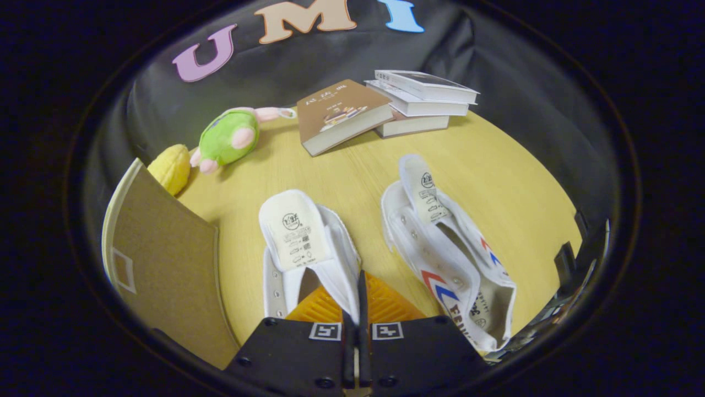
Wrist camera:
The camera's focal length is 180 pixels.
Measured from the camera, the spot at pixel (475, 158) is 28.9 cm away.
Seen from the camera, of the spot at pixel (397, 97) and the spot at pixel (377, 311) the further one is the spot at pixel (397, 97).
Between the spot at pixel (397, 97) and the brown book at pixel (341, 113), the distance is 13.2 cm.
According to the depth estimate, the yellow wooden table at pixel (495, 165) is 27.5 cm from the camera.
